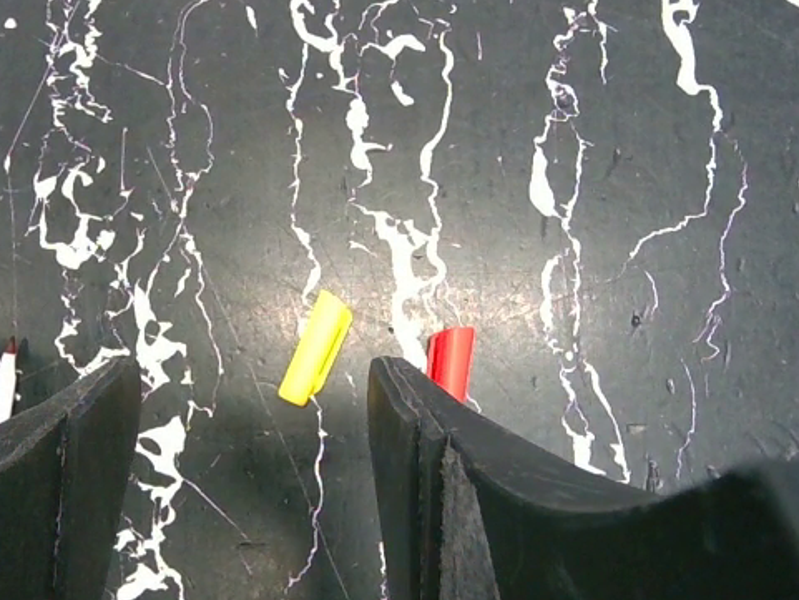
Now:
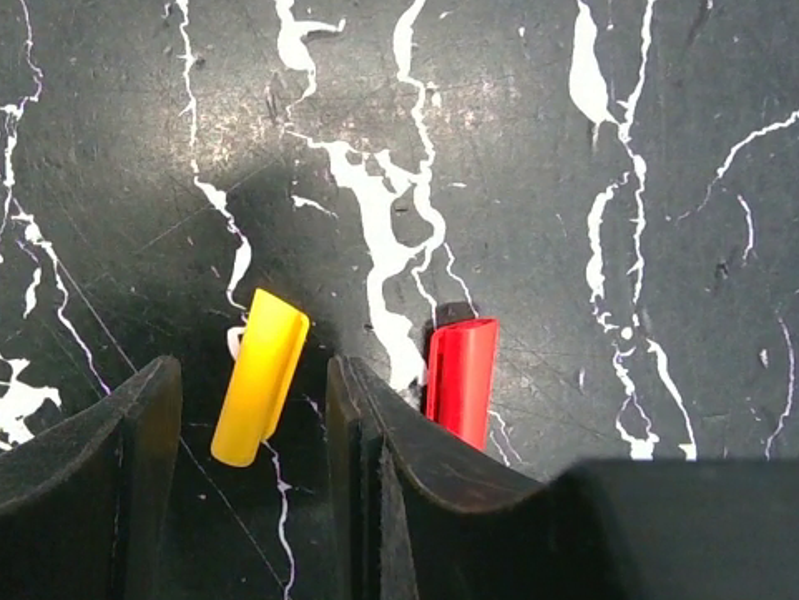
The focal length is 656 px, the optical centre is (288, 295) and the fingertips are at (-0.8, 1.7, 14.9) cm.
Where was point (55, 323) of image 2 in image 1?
[193, 302]
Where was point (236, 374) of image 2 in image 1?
[300, 346]
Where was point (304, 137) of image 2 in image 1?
[361, 207]
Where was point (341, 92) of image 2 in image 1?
[386, 183]
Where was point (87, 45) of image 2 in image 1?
[241, 145]
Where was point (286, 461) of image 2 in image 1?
[326, 415]
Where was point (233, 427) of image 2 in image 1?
[294, 381]
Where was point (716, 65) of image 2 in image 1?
[626, 189]
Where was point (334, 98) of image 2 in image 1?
[382, 187]
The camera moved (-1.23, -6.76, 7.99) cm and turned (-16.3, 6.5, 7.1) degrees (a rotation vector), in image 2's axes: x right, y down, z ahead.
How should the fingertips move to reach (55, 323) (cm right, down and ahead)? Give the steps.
Match in image 1: (193, 302)
Lens distortion: small
Corrected for the turn = (193, 302) rotated by (16.3, -6.5, -7.1) degrees = (100, 126)
Parallax in y = 126 - 323 = -197 px
Pixels from centre = 126 - 295 = -169 px
Depth = (focal length * move down - pixels from centre * move ahead) / parallax = (656 * (-6.76) - (-169) * 7.99) / (-197) = (-4434.56 - (-1350.31)) / (-197) = -3084.25 / (-197) = 15.7 cm
Right of the camera = (x - centre x) * depth / focal length = (55 - 288) * 15.7 / 656 = -5.6 cm
Down from the camera = (y - centre y) * depth / focal length = (323 - 295) * 15.7 / 656 = 0.7 cm
From the fingertips = (right, down, depth) - fingertips = (-5.6, 0.7, 15.7) - (-0.8, 1.7, 14.9) = (-4.8, -1.0, 0.8) cm
Between the fingers? maybe
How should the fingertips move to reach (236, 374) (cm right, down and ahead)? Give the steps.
Match in image 1: (300, 346)
Lens distortion: small
Corrected for the turn = (300, 346) rotated by (16.3, -6.5, -7.1) degrees = (219, 160)
Parallax in y = 160 - 374 = -214 px
Pixels from centre = 160 - 295 = -135 px
Depth = (focal length * move down - pixels from centre * move ahead) / parallax = (656 * (-6.76) - (-135) * 7.99) / (-214) = (-4434.56 - (-1078.65)) / (-214) = -3355.91 / (-214) = 15.7 cm
Right of the camera = (x - centre x) * depth / focal length = (236 - 288) * 15.7 / 656 = -1.2 cm
Down from the camera = (y - centre y) * depth / focal length = (374 - 295) * 15.7 / 656 = 1.9 cm
From the fingertips = (right, down, depth) - fingertips = (-1.2, 1.9, 15.7) - (-0.8, 1.7, 14.9) = (-0.4, 0.2, 0.8) cm
Between the fingers? yes
